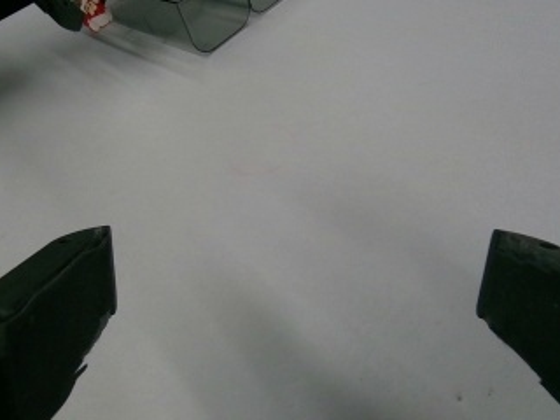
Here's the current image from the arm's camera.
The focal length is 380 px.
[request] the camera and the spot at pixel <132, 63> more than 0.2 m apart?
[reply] yes
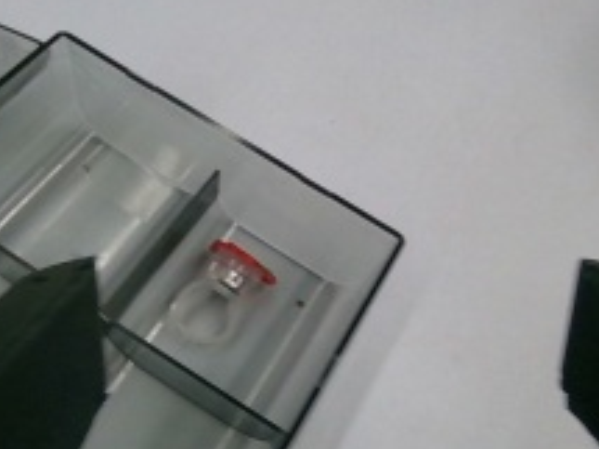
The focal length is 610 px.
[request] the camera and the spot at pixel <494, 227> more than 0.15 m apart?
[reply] yes
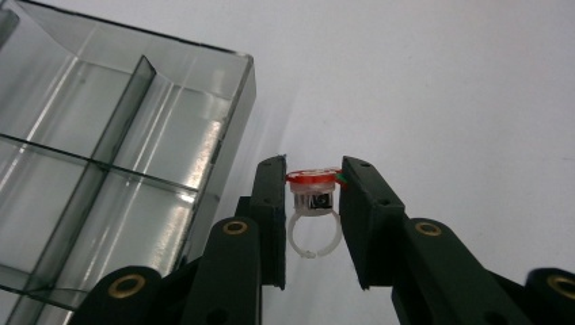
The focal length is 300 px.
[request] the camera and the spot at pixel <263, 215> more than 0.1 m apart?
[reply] no
